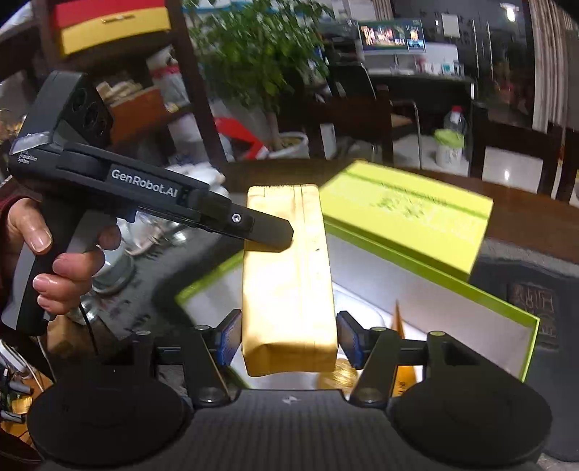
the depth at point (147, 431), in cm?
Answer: 3.9 cm
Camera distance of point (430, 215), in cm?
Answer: 35.8 cm
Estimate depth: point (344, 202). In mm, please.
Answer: 416 mm
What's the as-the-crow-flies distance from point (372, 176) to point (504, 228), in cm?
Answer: 26.2 cm
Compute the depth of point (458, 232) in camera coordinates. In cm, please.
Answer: 32.0 cm
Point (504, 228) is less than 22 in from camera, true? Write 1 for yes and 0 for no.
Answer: 1
